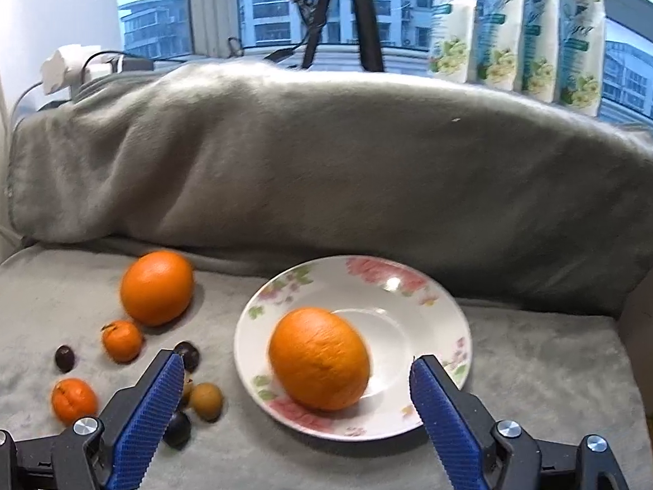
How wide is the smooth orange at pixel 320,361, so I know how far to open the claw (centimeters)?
The true width of the smooth orange at pixel 320,361 is 6 centimeters.
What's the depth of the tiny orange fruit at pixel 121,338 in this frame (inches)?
The tiny orange fruit at pixel 121,338 appears at a camera distance of 10 inches.
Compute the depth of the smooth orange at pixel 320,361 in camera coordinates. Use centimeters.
The depth of the smooth orange at pixel 320,361 is 19 centimeters.
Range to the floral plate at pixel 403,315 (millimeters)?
The floral plate at pixel 403,315 lies at roughly 281 millimeters from the camera.
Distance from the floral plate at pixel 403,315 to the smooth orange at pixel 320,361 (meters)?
As the crow flies, the smooth orange at pixel 320,361 to the floral plate at pixel 403,315 is 0.12 meters.
